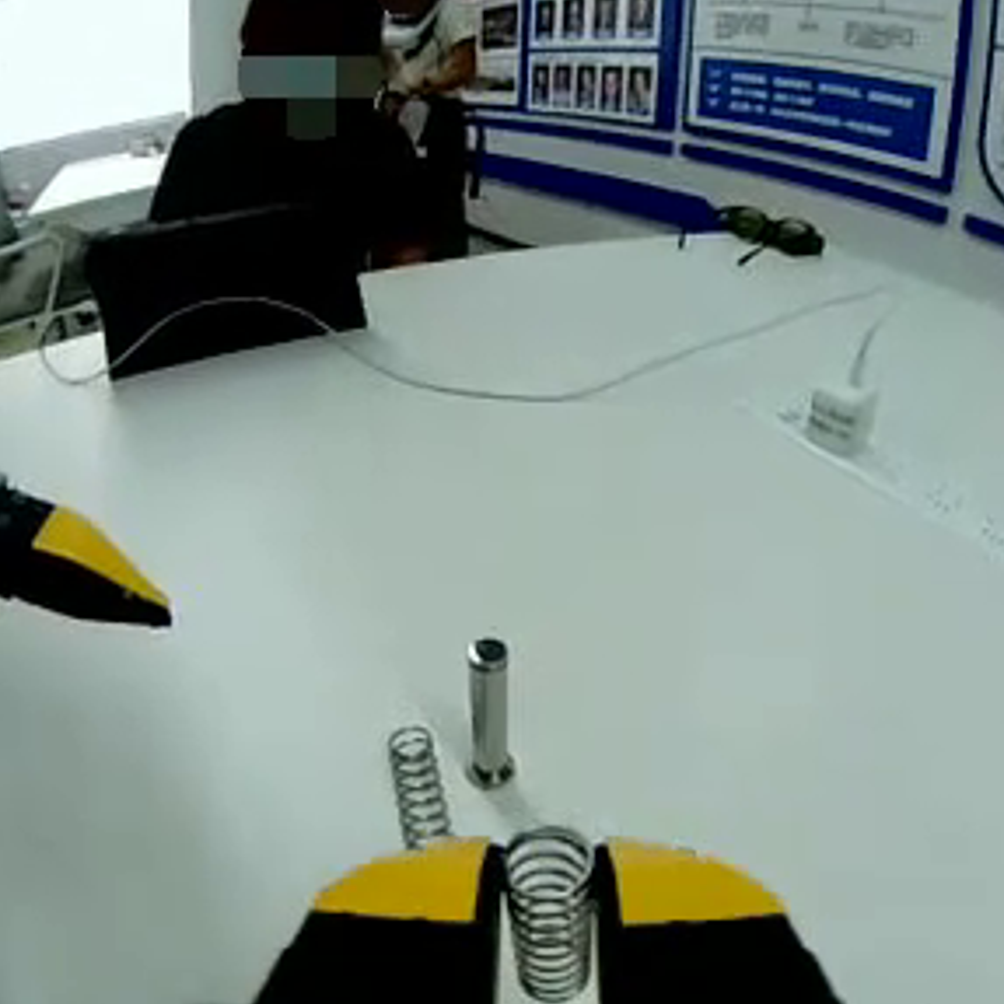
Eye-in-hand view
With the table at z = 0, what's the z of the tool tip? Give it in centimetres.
The tips are 8.8 cm up.
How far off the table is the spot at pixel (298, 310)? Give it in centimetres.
Its height is 2.5 cm.
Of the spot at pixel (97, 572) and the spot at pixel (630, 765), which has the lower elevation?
It's the spot at pixel (630, 765).
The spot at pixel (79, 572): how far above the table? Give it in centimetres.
Its height is 8.6 cm.
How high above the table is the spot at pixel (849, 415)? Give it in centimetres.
It's 3.2 cm up.
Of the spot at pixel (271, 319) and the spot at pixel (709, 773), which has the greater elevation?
The spot at pixel (271, 319) is higher.
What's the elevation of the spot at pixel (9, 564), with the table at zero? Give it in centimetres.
It's 9.0 cm up.
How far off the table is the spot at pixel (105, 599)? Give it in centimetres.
Its height is 7.7 cm.
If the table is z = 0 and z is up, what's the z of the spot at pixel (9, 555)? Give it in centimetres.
Its height is 9.2 cm.
